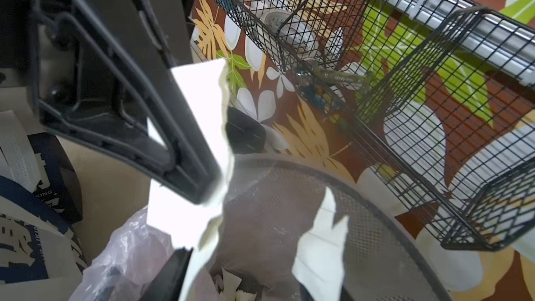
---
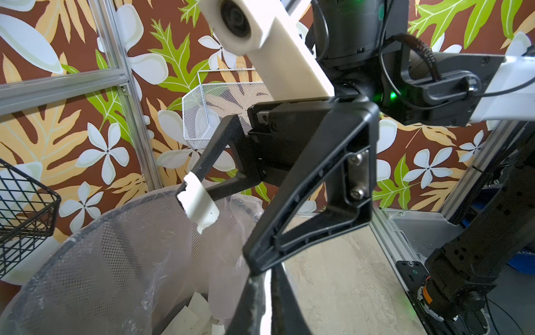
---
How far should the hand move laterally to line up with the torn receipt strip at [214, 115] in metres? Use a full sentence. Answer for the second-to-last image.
To be in line with the torn receipt strip at [214, 115], the fingertips should slide 0.010 meters to the left.
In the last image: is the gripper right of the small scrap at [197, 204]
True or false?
True.
